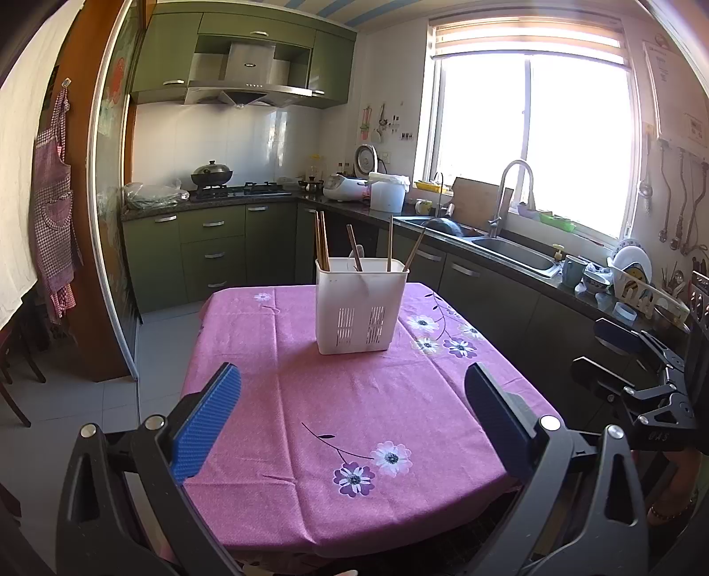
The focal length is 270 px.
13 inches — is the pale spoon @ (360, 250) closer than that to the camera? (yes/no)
No
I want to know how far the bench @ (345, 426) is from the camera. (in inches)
~13 inches
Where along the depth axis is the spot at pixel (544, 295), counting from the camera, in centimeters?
~72 centimeters
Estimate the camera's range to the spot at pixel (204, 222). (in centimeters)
~158 centimeters
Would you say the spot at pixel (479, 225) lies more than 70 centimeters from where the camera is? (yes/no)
Yes
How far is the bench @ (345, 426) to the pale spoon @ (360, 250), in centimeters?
~27 centimeters
